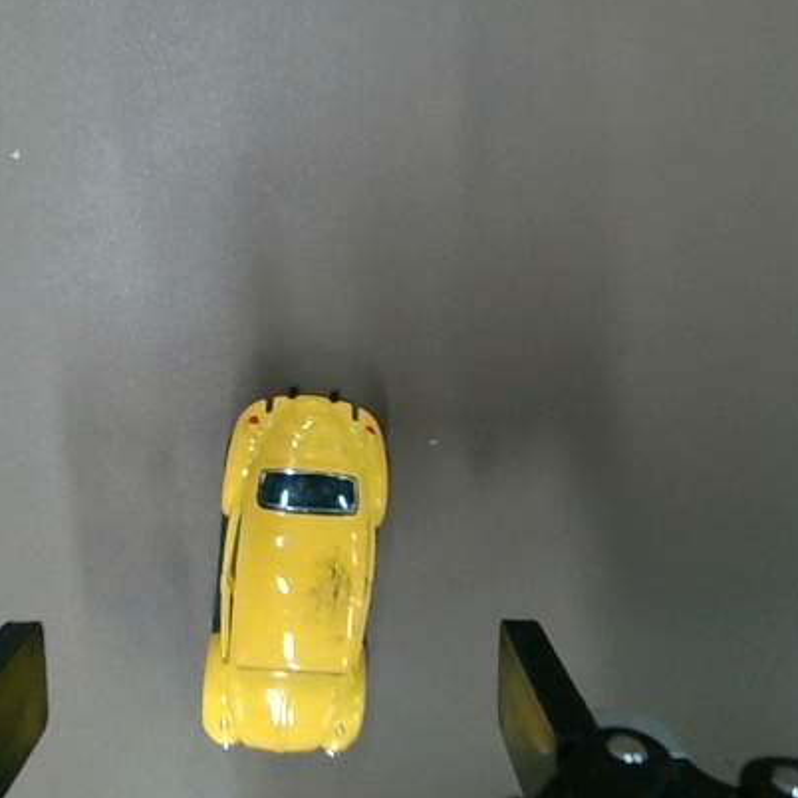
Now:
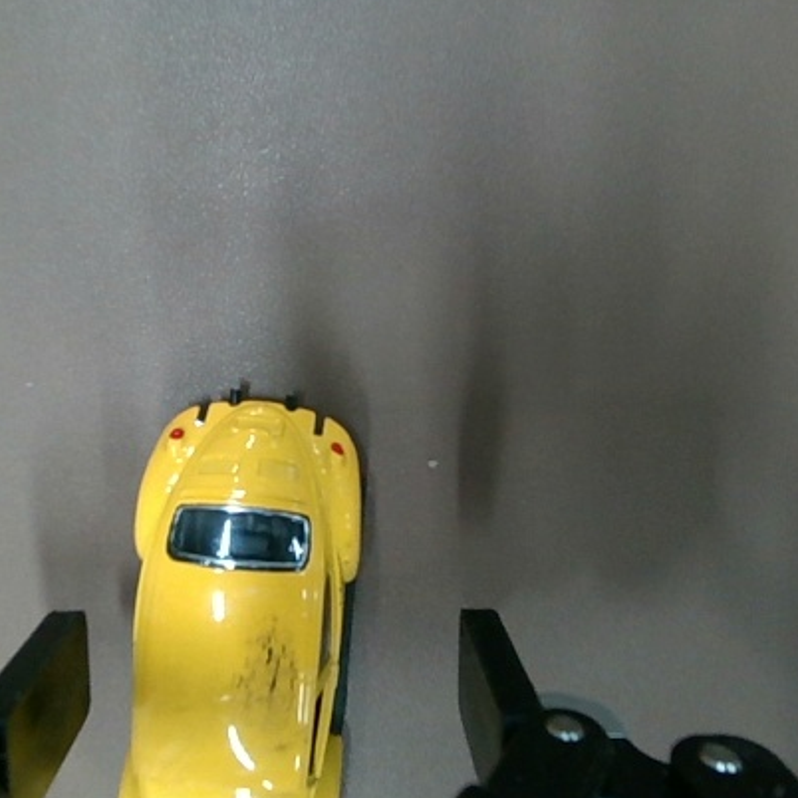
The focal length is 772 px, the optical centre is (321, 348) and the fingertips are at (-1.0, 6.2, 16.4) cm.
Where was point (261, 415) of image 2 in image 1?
[314, 406]
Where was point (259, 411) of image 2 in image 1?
[312, 403]
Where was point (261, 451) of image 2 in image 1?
[317, 431]
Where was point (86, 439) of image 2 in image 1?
[175, 426]
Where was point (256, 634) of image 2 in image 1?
[324, 558]
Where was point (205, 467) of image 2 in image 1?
[279, 443]
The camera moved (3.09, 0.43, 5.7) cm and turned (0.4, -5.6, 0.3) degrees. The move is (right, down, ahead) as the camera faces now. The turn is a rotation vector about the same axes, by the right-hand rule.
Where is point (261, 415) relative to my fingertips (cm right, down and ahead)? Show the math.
Match in image 1: (314, 406)
Lens distortion: small
Without the rotation = (314, 406) rotated by (-0.4, 5.6, -0.3) degrees = (390, 412)
Disparity in x = 390 - 261 = 129 px
Pixels from centre = 390 - 321 = 69 px
Depth = (focal length · move right - pixels from centre · move ahead) / disparity = (772 · 3.09 - 69 · 5.7) / 129 = (2385.48 - 393.3) / 129 = 1992.18 / 129 = 15.4 cm
Right of the camera = (x - centre x) · depth / focal length = (261 - 321) · 15.4 / 772 = -1.2 cm
Down from the camera = (y - centre y) · depth / focal length = (415 - 348) · 15.4 / 772 = 1.3 cm
Offset = (right, down, depth) - fingertips = (-1.2, 1.3, 15.4) - (-1.0, 6.2, 16.4) = (-0.2, -4.9, -1.0) cm
Between the fingers? no
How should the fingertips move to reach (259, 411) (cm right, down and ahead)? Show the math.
Match in image 1: (312, 403)
Lens distortion: small
Without the rotation = (312, 403) rotated by (-0.4, 5.6, -0.3) degrees = (388, 408)
Disparity in x = 388 - 259 = 129 px
Pixels from centre = 388 - 321 = 67 px
Depth = (focal length · move right - pixels from centre · move ahead) / disparity = (772 · 3.09 - 67 · 5.7) / 129 = (2385.48 - 381.9) / 129 = 2003.58 / 129 = 15.5 cm
Right of the camera = (x - centre x) · depth / focal length = (259 - 321) · 15.5 / 772 = -1.2 cm
Down from the camera = (y - centre y) · depth / focal length = (411 - 348) · 15.5 / 772 = 1.3 cm
Offset = (right, down, depth) - fingertips = (-1.2, 1.3, 15.5) - (-1.0, 6.2, 16.4) = (-0.2, -4.9, -0.9) cm
Between the fingers? no
